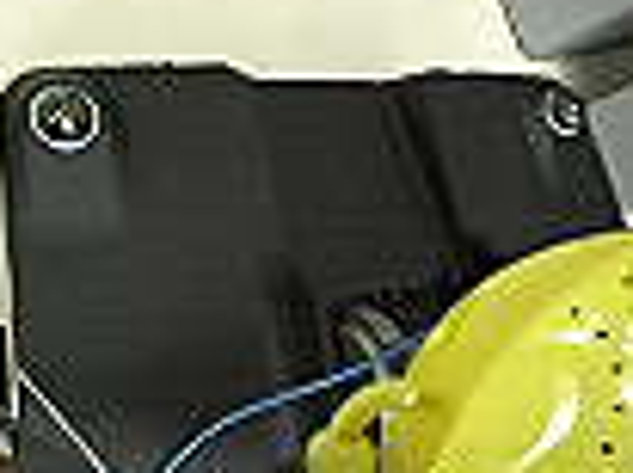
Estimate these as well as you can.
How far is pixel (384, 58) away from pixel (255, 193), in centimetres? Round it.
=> Approx. 57 cm
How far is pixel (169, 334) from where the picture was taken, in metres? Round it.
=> Approx. 0.42 m
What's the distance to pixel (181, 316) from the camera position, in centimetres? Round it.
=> Approx. 42 cm
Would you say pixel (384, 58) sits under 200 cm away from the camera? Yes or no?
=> Yes
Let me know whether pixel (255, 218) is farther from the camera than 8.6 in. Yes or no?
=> Yes
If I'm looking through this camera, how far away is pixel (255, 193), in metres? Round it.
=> Approx. 0.48 m
